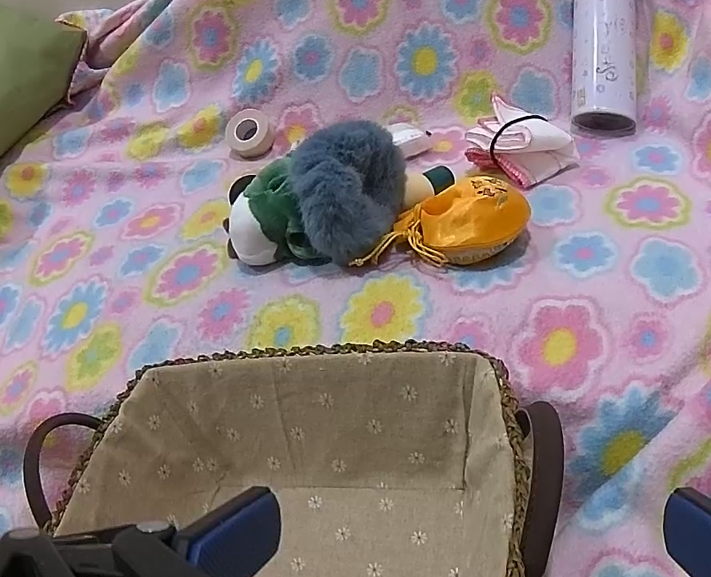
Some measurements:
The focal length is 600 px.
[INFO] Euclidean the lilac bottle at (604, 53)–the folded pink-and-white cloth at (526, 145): 6.1 inches
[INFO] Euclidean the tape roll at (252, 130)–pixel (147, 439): 15.5 inches
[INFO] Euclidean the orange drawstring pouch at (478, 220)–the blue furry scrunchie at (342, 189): 3.5 inches
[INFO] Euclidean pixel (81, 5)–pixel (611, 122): 27.5 inches
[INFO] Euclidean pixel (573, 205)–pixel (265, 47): 15.4 inches
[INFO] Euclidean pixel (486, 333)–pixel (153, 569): 11.7 inches
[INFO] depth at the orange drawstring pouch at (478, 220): 14.9 inches
